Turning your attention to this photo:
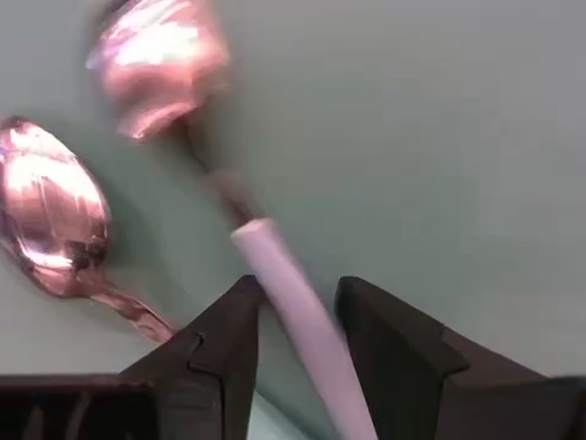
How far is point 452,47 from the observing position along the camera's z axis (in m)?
0.081

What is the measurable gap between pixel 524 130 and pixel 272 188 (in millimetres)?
53

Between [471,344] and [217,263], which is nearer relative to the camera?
[471,344]

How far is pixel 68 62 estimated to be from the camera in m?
0.087

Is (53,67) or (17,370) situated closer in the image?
(53,67)

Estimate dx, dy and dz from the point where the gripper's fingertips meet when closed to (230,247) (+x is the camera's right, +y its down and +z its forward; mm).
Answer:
(-18, -13, -15)

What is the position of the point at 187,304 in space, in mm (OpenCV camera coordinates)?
(-27, 22, 99)

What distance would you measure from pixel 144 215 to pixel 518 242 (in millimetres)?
85

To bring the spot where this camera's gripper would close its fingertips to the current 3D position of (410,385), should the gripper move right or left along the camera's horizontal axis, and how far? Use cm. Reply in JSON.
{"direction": "right", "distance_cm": 1.7}

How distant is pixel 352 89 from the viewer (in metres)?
0.084

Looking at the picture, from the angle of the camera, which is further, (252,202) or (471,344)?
(252,202)

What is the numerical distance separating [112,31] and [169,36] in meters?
0.013

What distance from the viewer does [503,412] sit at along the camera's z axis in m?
0.047

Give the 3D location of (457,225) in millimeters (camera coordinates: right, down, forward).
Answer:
(36, 1, 89)

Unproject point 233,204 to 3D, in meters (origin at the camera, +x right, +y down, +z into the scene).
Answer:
(-0.014, -0.004, 0.092)

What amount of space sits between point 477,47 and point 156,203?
7.7cm

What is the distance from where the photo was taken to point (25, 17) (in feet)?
0.282

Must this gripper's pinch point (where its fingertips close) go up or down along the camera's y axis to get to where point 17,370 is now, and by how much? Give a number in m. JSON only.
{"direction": "down", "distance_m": 0.024}

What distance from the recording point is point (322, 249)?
93mm

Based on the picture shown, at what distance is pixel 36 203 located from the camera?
91 mm

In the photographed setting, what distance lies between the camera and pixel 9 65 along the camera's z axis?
8.9cm

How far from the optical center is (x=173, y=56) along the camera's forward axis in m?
0.083

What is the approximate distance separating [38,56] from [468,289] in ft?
0.368

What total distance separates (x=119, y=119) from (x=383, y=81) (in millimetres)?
60

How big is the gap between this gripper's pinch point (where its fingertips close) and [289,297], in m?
0.017
